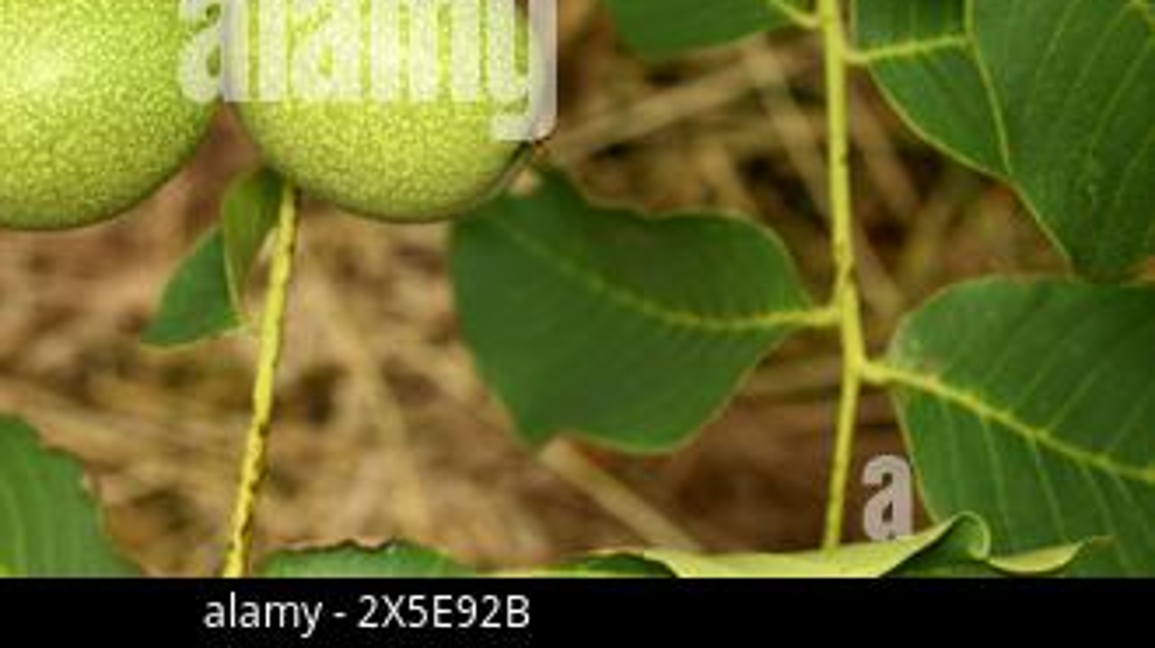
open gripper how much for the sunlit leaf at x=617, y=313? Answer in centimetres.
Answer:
3.9
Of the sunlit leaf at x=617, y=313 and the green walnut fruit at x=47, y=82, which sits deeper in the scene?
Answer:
sunlit leaf
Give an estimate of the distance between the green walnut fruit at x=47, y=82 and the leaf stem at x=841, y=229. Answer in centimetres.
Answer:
13.8
